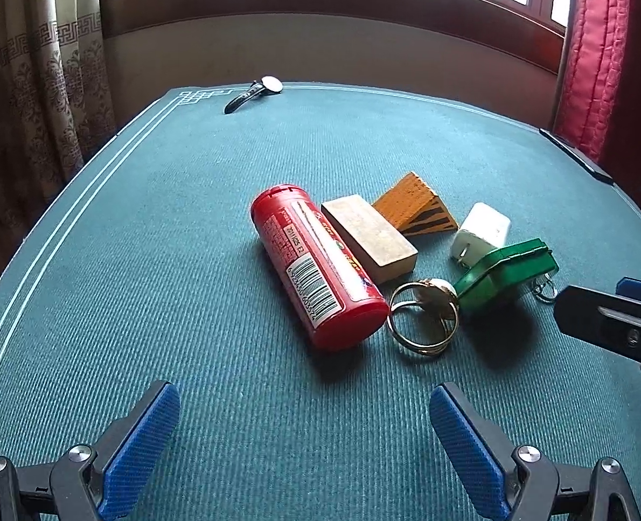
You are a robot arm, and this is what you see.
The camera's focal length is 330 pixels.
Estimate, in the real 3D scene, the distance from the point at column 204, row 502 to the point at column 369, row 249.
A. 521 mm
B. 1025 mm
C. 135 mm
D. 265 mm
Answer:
C. 135 mm
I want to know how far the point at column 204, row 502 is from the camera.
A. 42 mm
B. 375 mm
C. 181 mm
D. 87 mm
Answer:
D. 87 mm
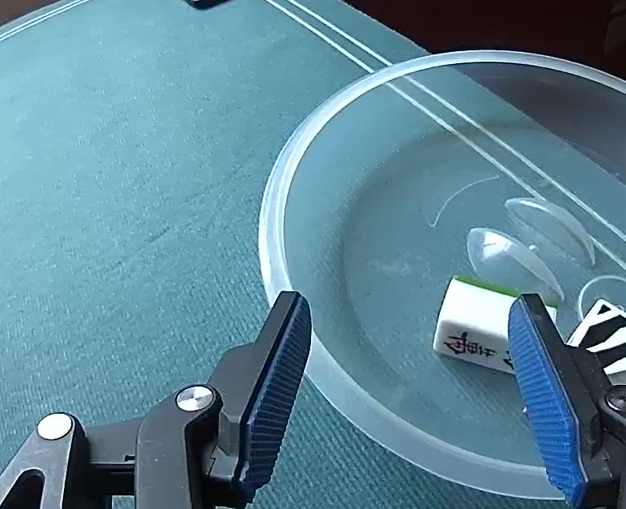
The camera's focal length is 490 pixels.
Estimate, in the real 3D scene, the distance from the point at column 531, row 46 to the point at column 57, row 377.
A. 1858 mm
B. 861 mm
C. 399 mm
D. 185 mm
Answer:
B. 861 mm
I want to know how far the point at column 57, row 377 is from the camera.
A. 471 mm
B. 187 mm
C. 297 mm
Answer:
B. 187 mm
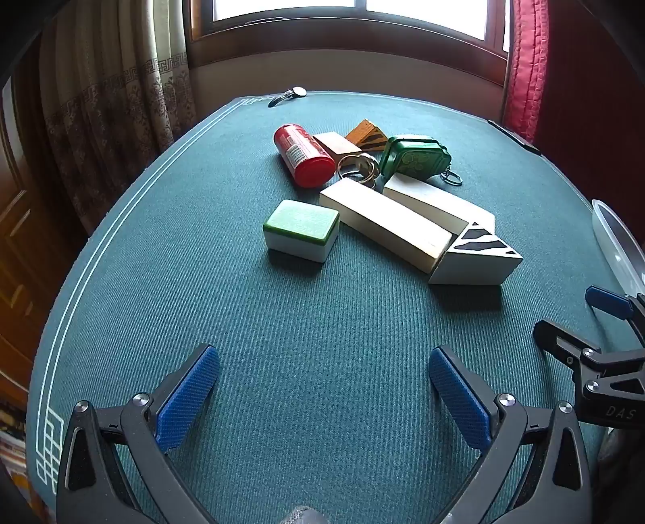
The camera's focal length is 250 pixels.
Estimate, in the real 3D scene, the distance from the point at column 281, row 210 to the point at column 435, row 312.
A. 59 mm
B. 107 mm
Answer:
B. 107 mm
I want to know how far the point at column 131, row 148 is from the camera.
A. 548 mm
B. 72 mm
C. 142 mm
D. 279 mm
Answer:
A. 548 mm
